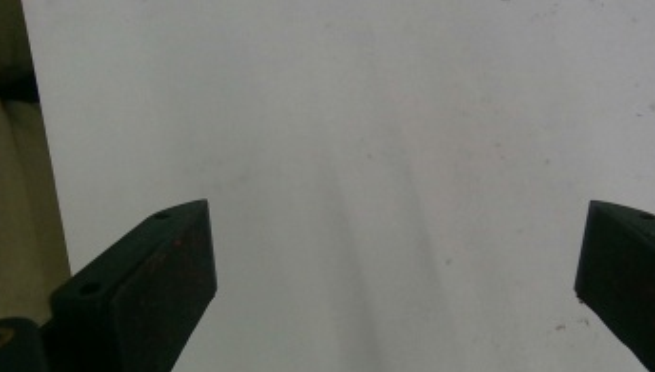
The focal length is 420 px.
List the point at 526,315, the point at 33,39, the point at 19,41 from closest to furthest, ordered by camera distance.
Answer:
the point at 526,315 → the point at 33,39 → the point at 19,41

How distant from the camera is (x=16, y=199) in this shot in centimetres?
28.7

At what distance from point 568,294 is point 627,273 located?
0.12 m

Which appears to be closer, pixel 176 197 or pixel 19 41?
pixel 176 197

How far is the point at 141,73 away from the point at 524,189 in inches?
7.32

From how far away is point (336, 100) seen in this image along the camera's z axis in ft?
0.63

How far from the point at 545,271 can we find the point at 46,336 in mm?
182

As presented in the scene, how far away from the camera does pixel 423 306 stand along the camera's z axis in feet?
0.59

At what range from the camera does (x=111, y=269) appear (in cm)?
6.8

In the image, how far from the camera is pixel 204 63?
0.654ft

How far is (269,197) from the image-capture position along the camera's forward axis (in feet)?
0.62

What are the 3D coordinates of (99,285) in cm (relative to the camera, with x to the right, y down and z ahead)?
(-3.4, 1.5, 6.4)

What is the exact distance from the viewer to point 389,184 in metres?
0.19

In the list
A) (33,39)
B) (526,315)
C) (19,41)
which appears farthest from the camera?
(19,41)

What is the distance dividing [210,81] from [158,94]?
0.081 feet

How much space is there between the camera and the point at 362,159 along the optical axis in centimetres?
18.9

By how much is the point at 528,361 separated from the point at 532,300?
27 mm

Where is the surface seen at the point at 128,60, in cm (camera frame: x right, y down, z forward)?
(-9.3, -5.9, 20.2)

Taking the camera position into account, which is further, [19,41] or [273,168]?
[19,41]

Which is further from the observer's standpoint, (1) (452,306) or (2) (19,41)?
(2) (19,41)

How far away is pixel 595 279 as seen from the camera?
0.09 m

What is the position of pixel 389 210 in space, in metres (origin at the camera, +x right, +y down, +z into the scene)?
(0.028, 0.011, 0.186)

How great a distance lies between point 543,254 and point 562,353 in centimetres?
4.4
